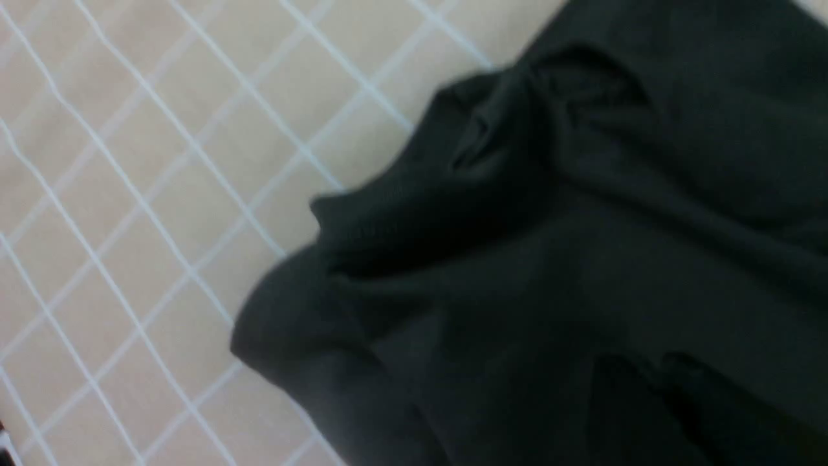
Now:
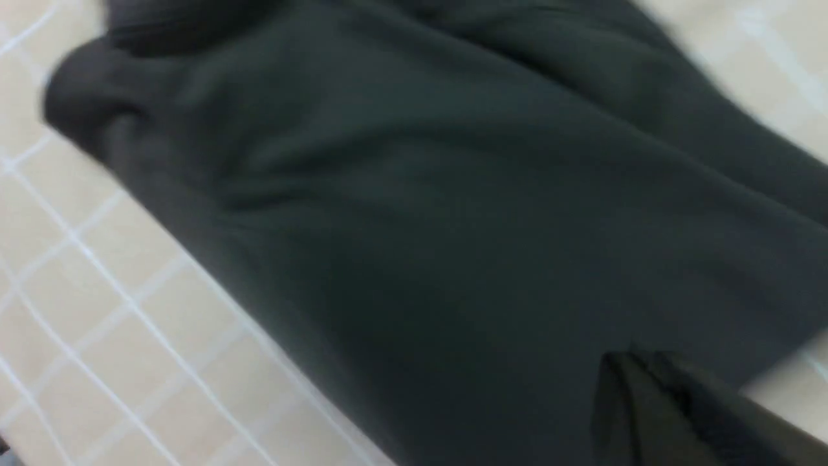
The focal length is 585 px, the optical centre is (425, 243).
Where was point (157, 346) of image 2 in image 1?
out of view
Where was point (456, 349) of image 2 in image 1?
out of view
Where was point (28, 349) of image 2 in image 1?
out of view
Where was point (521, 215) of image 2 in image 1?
out of view
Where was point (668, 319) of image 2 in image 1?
out of view
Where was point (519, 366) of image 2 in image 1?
out of view
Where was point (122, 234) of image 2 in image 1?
out of view
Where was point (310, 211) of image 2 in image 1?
out of view
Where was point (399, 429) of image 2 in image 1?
out of view
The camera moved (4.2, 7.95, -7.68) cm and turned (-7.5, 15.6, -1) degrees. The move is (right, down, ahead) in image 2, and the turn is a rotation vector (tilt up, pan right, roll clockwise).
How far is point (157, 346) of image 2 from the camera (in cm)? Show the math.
Same point in image 1: out of view, so can't triangulate
Depth ≈ 31.7 cm
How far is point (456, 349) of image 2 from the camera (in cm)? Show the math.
Same point in image 1: out of view, so can't triangulate
Depth ≈ 28.2 cm
